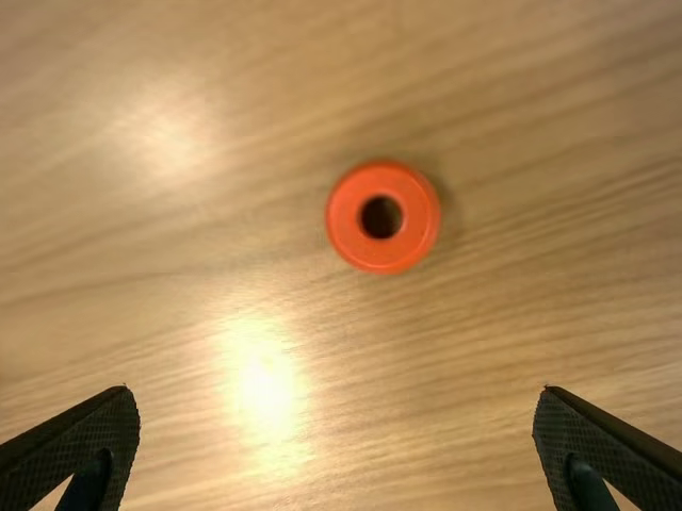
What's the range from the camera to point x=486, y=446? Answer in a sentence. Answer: From the viewpoint of this photo, point x=486, y=446 is 17.3 cm away.
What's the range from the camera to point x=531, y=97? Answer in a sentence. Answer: From the viewpoint of this photo, point x=531, y=97 is 15.6 cm away.
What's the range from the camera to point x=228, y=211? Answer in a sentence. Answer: From the viewpoint of this photo, point x=228, y=211 is 18.4 cm away.
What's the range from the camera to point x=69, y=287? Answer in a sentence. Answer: From the viewpoint of this photo, point x=69, y=287 is 20.5 cm away.
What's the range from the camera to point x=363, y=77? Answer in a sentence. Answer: From the viewpoint of this photo, point x=363, y=77 is 16.7 cm away.
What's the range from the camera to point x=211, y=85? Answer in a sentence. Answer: From the viewpoint of this photo, point x=211, y=85 is 17.9 cm away.
